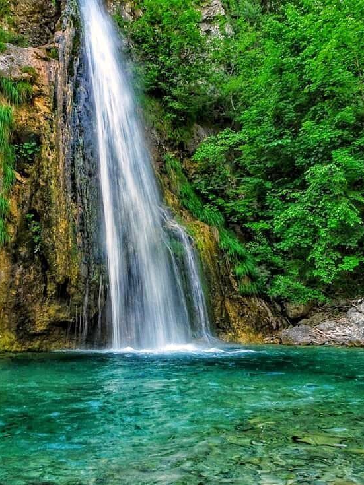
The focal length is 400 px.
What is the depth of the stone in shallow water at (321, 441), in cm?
243.4
